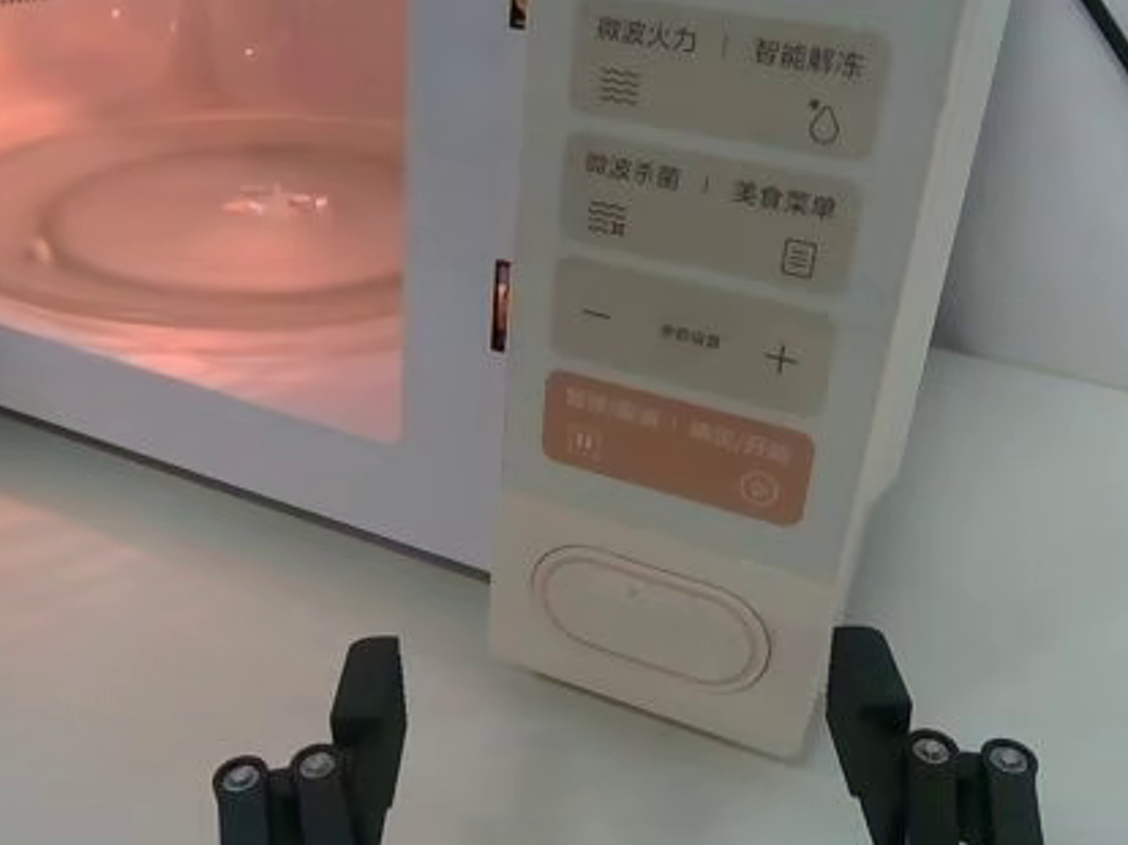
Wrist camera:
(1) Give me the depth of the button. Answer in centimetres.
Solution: 25.2 centimetres
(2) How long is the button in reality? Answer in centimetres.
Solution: 5.8 centimetres
